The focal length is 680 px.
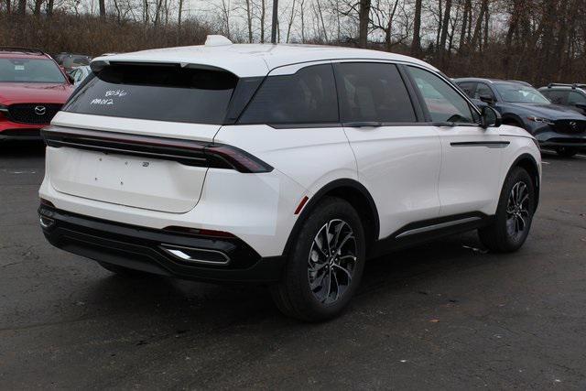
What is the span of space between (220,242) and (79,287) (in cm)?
171

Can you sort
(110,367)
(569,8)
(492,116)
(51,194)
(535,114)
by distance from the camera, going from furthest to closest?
1. (569,8)
2. (535,114)
3. (492,116)
4. (51,194)
5. (110,367)

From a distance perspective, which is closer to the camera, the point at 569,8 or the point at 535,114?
the point at 535,114

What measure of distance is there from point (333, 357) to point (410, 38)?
37.2 metres

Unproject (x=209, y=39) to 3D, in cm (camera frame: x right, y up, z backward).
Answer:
(-61, 114, -494)

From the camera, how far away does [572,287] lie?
5141 millimetres

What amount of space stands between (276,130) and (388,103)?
4.21 ft

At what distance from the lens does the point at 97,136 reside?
12.8 feet

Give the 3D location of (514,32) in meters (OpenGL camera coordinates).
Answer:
(11.87, 8.75, -36.25)

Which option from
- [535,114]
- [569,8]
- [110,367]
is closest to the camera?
[110,367]

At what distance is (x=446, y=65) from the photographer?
37562 mm

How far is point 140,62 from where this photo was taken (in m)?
4.08

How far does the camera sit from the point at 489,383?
348 cm

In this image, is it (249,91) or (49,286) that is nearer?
(249,91)

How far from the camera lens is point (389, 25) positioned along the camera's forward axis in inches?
1458

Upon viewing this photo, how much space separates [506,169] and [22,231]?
4.45 meters

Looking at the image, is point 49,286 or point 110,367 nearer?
point 110,367

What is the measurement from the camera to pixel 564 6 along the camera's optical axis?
33562mm

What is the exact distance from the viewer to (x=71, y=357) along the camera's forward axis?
3.66 metres

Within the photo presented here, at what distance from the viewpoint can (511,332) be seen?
4.17m

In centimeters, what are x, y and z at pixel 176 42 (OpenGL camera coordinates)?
(-672, 880, -3888)

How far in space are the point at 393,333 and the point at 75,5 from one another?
37100 millimetres

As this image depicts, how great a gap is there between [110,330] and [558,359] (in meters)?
2.61
